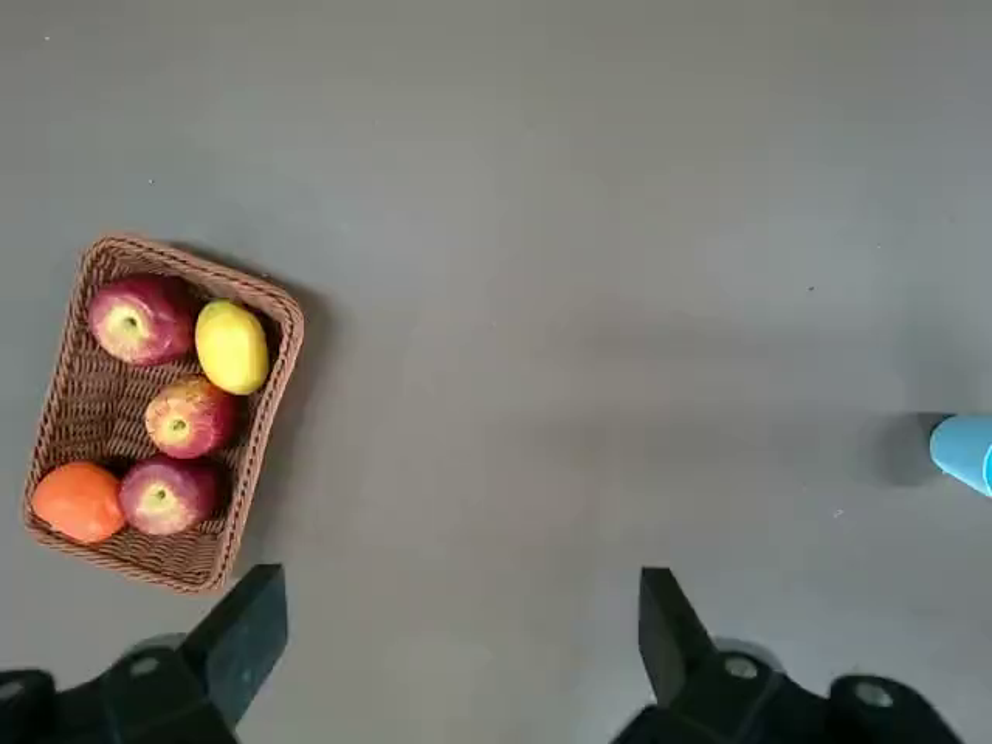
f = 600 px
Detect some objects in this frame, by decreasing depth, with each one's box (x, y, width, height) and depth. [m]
- brown wicker basket: [23, 236, 281, 356], 0.553 m
- red apple: [119, 454, 100, 81], 0.525 m
- orange fruit: [31, 462, 95, 82], 0.518 m
- red apple: [144, 377, 93, 82], 0.512 m
- yellow lemon: [195, 301, 73, 94], 0.509 m
- red apple: [88, 274, 109, 92], 0.493 m

